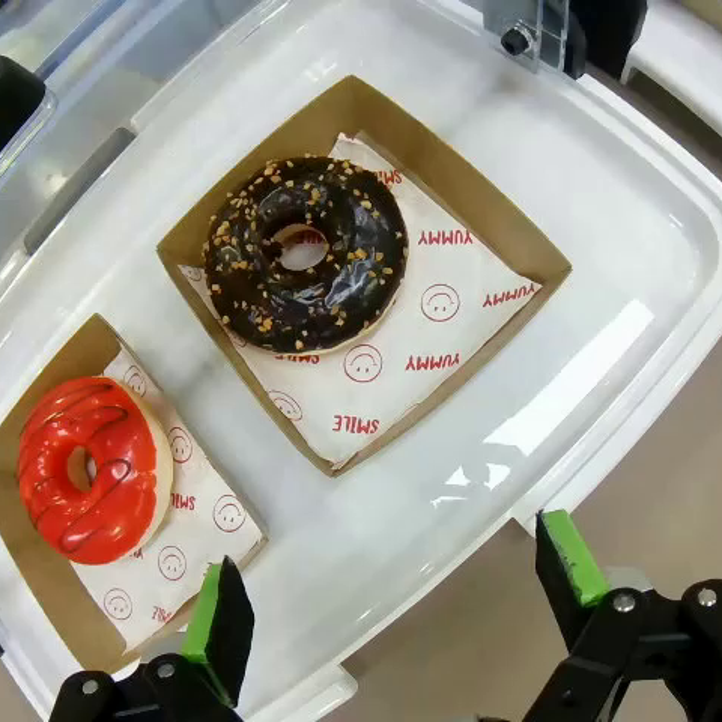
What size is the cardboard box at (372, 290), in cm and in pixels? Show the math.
Actual size ≈ 14.7 cm
Opposite edges: (247, 156), (462, 386)
Apparent size = √((462 - 247)² + (386 - 156)²) = 315 px
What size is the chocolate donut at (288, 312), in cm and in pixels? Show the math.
Actual size ≈ 9.3 cm
Opposite edges: (203, 254), (406, 254)
Apparent size = 406 - 203 = 203 px
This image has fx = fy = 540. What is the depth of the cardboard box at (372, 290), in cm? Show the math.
Depth = focal length × actual size / apparent size = 540 × 14.7 / 315 = 25.2 cm
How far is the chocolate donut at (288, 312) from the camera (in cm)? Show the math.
Depth = focal length × actual size / apparent size = 540 × 9.3 / 203 = 24.7 cm
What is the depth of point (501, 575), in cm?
22.5
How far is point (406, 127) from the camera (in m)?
0.241
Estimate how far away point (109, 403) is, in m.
0.242
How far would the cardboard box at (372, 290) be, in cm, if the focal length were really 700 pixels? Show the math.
Depth = focal length × actual size / apparent size = 700 × 14.7 / 315 = 32.7 cm
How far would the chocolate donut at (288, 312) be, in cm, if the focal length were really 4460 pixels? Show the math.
Depth = focal length × actual size / apparent size = 4460 × 9.3 / 203 = 204.3 cm
